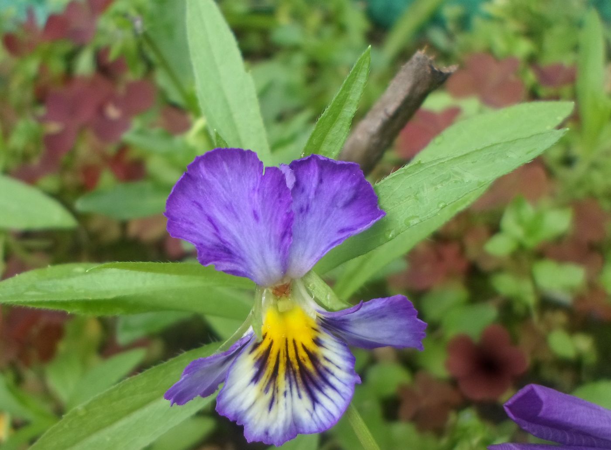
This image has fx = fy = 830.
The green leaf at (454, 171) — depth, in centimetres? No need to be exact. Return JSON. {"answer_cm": 15}
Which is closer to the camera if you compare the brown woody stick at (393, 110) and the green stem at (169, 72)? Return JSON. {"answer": "brown woody stick"}
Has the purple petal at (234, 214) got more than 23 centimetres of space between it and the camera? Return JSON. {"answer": false}
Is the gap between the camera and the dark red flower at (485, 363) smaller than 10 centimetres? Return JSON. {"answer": false}
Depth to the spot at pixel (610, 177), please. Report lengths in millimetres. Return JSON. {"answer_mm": 249}
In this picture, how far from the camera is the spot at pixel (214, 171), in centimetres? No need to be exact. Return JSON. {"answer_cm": 14}
